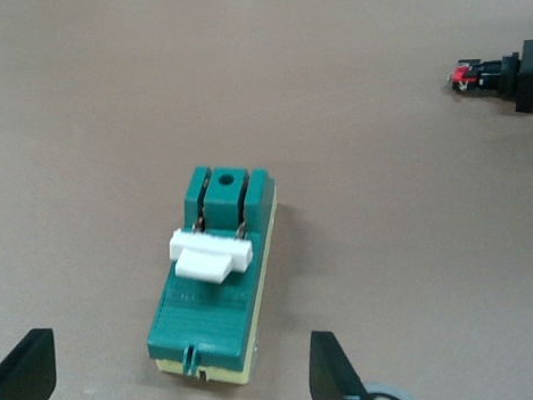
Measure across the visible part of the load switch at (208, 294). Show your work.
Actual size ~ 10.7 cm
Endpoints: (196, 376), (227, 167)
Apparent size = sqrt((227 - 196)**2 + (376 - 167)**2) = 211 px
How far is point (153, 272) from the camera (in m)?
0.260
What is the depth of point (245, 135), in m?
0.346
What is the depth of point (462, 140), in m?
0.306
